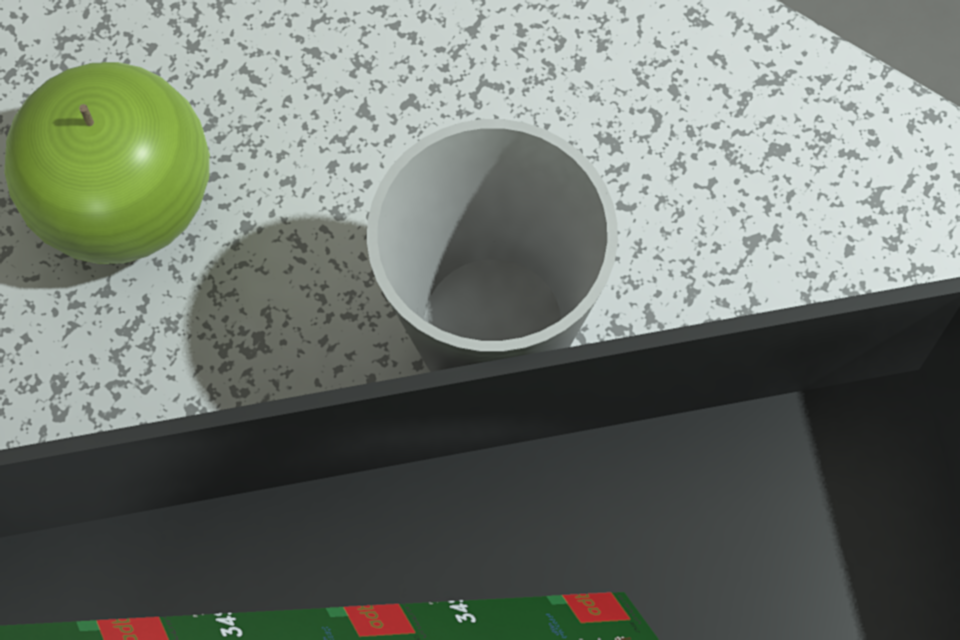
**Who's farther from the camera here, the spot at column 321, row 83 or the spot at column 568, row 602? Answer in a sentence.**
The spot at column 321, row 83, it's more distant.

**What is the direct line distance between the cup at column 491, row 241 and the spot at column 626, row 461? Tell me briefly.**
Around 3.3 inches, point to point.

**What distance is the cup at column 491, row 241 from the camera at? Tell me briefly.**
Looks like 24.9 inches.

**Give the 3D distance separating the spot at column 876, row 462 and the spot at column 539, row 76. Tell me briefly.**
~6.8 inches

